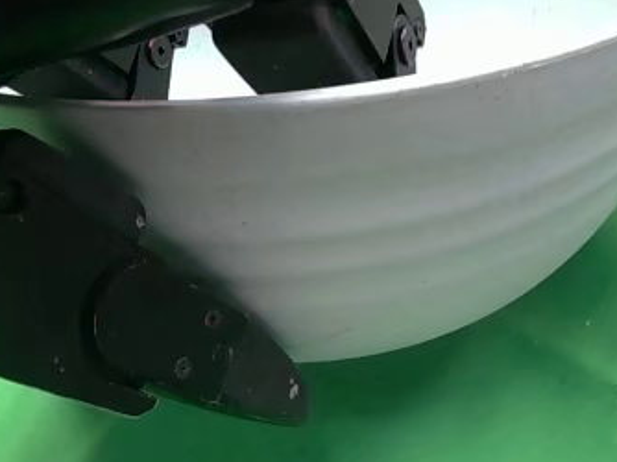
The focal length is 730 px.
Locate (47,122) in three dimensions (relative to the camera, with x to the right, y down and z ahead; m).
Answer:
(-0.042, -0.017, 0.116)

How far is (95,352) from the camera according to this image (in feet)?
0.35

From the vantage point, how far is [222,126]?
10.9cm

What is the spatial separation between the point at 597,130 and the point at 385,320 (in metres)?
0.06

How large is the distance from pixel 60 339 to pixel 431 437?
9.5 cm

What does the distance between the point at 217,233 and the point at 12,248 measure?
39 millimetres

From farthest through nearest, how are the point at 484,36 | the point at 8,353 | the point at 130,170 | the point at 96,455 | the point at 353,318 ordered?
the point at 484,36
the point at 96,455
the point at 353,318
the point at 130,170
the point at 8,353

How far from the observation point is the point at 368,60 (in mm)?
147

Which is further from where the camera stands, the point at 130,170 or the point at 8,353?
the point at 130,170

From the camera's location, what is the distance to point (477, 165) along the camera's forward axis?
0.395 ft

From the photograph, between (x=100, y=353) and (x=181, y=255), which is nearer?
(x=100, y=353)

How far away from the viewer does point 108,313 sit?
4.19 inches

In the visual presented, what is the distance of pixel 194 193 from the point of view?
0.393 feet

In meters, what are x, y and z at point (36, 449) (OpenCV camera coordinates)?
(-0.063, 0.051, 0.172)

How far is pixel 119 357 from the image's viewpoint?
0.11m

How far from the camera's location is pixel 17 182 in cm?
9.7

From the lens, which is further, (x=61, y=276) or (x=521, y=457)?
(x=521, y=457)

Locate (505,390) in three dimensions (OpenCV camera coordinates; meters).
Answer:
(0.047, 0.038, 0.176)

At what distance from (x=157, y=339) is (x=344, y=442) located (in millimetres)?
69

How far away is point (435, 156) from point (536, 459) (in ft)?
0.26

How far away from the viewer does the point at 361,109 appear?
0.350 feet

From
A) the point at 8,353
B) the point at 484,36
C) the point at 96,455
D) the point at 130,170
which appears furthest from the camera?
the point at 484,36

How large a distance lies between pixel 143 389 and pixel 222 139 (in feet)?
0.14
